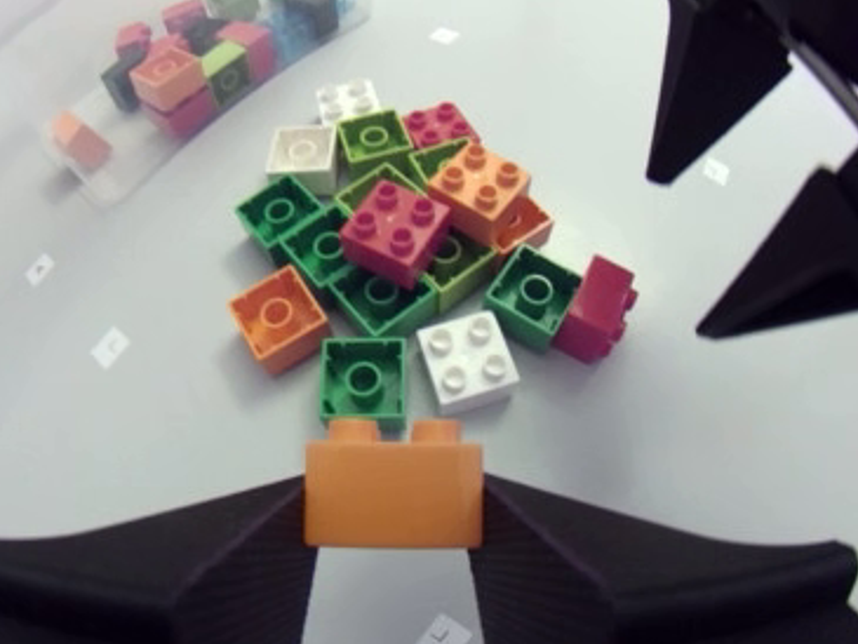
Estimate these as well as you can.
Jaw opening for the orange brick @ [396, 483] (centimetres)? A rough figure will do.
It measures about 2 centimetres.

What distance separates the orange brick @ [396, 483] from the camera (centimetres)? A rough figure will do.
Approximately 9 centimetres.

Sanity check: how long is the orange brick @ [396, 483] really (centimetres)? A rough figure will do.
3 centimetres, roughly.

